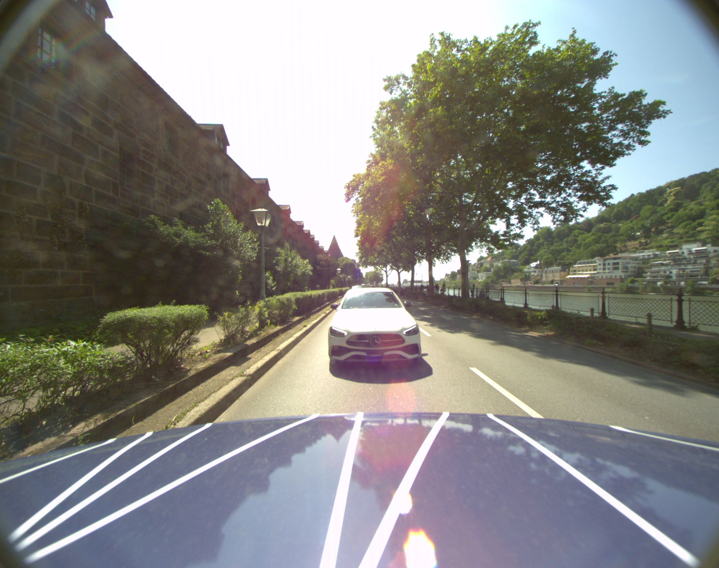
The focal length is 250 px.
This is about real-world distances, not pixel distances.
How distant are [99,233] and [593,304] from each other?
1832 cm

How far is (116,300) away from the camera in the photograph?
309 inches

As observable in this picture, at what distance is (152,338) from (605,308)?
1473 centimetres

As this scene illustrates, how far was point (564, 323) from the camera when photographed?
741 centimetres

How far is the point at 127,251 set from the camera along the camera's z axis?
323 inches

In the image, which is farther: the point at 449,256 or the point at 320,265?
the point at 320,265

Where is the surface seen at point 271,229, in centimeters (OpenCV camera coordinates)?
(-792, -507, 2245)

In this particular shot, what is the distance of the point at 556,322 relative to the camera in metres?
7.67

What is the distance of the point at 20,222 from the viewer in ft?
18.9

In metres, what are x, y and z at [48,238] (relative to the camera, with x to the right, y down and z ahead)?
(-7.75, -1.21, 6.27)

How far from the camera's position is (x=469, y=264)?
22966 mm

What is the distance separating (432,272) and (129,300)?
88.1 ft

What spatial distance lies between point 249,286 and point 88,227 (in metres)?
10.9

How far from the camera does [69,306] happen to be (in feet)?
22.2

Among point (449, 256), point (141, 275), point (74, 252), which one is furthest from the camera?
point (449, 256)

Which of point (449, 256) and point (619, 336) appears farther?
point (449, 256)

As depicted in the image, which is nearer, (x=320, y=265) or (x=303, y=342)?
(x=303, y=342)

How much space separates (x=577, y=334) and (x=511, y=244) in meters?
22.3

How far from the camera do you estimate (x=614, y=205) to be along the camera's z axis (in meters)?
15.1

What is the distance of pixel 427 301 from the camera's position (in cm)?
2375

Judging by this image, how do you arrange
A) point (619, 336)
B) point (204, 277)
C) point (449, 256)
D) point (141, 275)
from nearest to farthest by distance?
point (619, 336)
point (141, 275)
point (204, 277)
point (449, 256)

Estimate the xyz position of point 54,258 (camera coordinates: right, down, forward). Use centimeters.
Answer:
(-779, -73, 641)

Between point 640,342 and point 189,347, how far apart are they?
8727mm
